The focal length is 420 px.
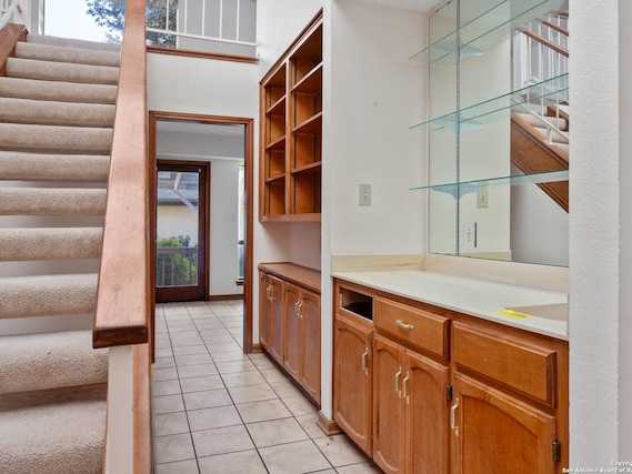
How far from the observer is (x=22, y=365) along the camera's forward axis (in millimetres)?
1345

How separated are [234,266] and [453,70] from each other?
501cm

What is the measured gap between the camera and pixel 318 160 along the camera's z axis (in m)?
3.39

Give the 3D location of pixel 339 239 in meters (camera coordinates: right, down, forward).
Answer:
(0.13, 0.01, 2.36)

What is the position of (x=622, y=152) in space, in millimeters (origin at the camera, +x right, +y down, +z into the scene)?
(670, -185, 944)

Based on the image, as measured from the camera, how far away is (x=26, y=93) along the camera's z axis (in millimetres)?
2579

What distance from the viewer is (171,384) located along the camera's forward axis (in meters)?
3.12

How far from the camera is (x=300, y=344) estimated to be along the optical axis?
2916 millimetres

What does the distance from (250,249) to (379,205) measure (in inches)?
72.3

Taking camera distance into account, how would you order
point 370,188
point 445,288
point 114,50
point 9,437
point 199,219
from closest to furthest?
point 9,437 < point 445,288 < point 370,188 < point 114,50 < point 199,219

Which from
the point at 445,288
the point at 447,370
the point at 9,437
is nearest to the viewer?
the point at 9,437

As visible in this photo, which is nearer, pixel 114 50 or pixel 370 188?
pixel 370 188

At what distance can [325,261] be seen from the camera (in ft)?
7.91

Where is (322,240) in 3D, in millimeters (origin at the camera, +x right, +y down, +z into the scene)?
(38, 20, 2483)

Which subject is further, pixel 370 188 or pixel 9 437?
pixel 370 188

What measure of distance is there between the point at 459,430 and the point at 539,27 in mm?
1719

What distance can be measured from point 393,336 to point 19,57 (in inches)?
129

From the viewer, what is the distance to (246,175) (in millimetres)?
3978

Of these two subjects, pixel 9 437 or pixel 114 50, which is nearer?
pixel 9 437

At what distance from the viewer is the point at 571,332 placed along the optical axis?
104 cm

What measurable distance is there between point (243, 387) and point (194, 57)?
2.90 metres

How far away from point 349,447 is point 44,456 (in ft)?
5.06

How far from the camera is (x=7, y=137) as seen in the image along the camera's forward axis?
2182 mm
